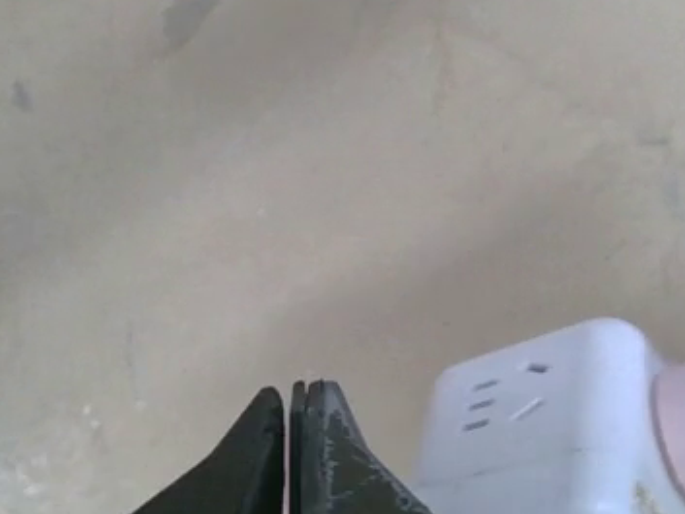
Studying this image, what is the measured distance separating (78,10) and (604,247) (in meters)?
0.21

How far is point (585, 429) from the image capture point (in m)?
0.17

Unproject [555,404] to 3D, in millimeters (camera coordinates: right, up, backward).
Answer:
(45, -31, -176)

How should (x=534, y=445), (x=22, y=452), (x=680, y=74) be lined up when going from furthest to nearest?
(x=680, y=74), (x=22, y=452), (x=534, y=445)

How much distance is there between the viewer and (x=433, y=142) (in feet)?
0.98

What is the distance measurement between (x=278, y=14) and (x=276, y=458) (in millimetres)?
221

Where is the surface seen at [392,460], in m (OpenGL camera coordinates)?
(0.017, -0.069, -0.284)

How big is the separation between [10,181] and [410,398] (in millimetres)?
155

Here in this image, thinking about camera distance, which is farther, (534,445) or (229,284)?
(229,284)

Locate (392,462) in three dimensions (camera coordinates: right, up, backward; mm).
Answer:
(17, -70, -284)

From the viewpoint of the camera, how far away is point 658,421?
17.0cm

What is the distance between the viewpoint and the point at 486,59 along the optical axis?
0.31 meters

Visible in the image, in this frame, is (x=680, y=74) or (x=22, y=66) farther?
(x=680, y=74)

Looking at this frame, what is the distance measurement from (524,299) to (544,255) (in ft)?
0.06

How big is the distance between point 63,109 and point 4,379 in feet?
0.30

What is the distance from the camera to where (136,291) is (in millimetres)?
282

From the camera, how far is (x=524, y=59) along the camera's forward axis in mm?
308

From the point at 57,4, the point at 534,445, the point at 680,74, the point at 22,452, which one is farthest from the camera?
the point at 680,74

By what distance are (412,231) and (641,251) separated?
3.36 inches

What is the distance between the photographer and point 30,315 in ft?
0.91

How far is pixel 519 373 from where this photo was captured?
190mm

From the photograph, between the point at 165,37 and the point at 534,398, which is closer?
the point at 534,398

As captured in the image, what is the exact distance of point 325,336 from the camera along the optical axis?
28.7 centimetres
